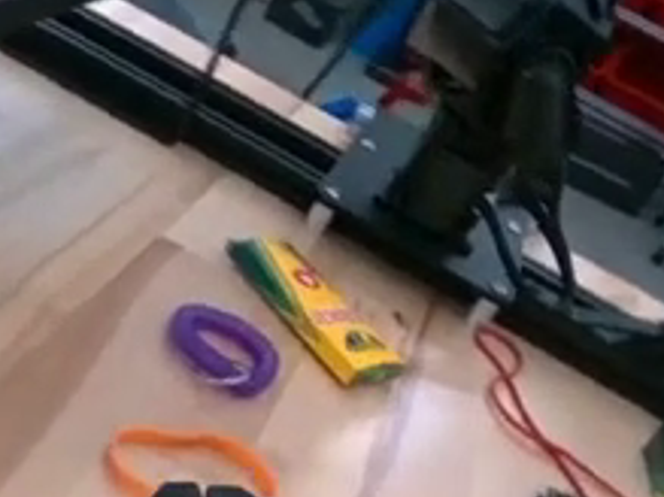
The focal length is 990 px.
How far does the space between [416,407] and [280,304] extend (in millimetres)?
81

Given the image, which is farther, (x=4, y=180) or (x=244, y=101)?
(x=244, y=101)

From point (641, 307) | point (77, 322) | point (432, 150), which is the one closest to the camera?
point (77, 322)

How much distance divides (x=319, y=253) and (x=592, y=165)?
3499 mm

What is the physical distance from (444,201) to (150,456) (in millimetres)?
286

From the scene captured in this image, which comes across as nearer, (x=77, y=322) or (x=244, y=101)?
(x=77, y=322)

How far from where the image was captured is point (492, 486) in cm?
45.0

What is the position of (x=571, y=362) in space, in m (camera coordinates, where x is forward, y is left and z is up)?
(0.596, -0.132, -0.067)

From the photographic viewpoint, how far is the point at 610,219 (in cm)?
379.6

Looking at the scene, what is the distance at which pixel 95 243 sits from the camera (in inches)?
17.96

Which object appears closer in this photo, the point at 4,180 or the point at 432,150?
the point at 4,180

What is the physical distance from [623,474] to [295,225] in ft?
0.707

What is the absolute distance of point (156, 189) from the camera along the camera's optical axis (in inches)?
21.10

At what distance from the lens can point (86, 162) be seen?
524 mm

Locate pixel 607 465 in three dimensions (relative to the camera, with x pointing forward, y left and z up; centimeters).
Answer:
(51.8, -13.4, -10.9)

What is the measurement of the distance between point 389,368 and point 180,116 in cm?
21.6

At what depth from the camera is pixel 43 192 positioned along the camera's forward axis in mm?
474

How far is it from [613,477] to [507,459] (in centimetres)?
6.7

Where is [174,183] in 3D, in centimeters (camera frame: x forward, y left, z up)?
(55.0, 8.8, 3.6)

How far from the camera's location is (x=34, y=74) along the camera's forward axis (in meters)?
0.587

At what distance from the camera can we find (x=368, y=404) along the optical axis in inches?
18.03

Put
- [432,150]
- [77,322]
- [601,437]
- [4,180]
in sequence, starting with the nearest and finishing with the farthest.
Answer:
[77,322] → [4,180] → [601,437] → [432,150]

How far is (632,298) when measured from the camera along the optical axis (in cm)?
71.9
